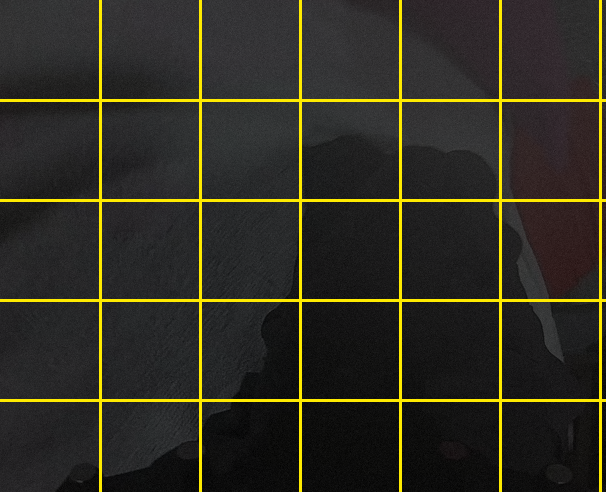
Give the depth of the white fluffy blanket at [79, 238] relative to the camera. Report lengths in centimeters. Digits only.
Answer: 10.8
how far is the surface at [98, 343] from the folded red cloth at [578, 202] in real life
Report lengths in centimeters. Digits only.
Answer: 77.8
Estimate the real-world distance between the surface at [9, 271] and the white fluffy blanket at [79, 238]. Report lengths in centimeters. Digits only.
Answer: 2.8
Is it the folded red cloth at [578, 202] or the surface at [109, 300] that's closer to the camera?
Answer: surface at [109, 300]
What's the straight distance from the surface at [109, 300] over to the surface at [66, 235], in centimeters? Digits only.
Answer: 2.7
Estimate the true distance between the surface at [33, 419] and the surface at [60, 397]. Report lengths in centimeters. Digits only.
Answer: 1.2
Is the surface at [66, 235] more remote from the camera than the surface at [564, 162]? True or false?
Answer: false
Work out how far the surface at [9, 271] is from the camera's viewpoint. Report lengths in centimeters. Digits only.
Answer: 8.8
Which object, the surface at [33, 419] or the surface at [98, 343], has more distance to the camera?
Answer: surface at [98, 343]
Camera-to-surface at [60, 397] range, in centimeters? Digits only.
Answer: 8.6
